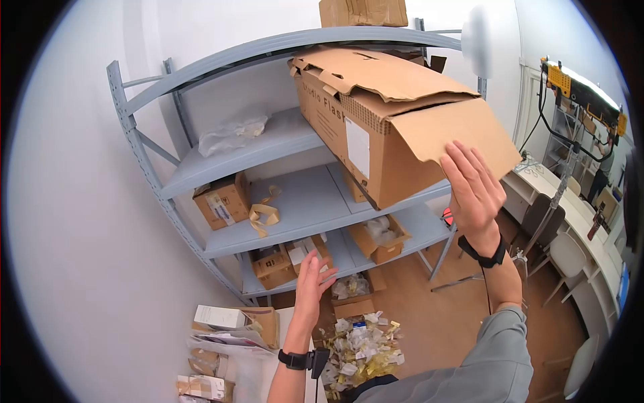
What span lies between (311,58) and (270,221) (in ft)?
2.22

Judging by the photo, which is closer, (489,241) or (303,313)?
(489,241)

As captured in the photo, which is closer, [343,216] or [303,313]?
[303,313]

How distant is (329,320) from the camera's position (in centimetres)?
140.6

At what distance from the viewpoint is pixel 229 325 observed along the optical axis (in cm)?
68.1

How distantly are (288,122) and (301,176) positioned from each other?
46.7cm

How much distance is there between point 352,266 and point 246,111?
1001mm

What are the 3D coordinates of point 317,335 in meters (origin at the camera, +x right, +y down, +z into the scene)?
(-0.049, 1.058, 1.367)

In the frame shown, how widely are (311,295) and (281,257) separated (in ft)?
2.54

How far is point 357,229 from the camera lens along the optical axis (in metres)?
1.14

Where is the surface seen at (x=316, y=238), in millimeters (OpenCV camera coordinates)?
(-42, 214, 1144)

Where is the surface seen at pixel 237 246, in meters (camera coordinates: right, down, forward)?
(-0.380, 0.203, 0.832)

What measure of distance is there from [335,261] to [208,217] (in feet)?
2.46

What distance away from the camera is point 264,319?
0.79 m

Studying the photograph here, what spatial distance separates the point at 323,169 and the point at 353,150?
0.86 m

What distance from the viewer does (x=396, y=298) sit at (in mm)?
1550

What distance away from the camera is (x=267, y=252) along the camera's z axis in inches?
44.98

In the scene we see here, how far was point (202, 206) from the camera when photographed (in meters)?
0.83

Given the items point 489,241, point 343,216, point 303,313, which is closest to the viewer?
point 489,241

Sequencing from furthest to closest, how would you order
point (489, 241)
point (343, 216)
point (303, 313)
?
1. point (343, 216)
2. point (303, 313)
3. point (489, 241)

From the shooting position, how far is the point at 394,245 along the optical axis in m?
1.04

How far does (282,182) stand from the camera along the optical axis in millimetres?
1151
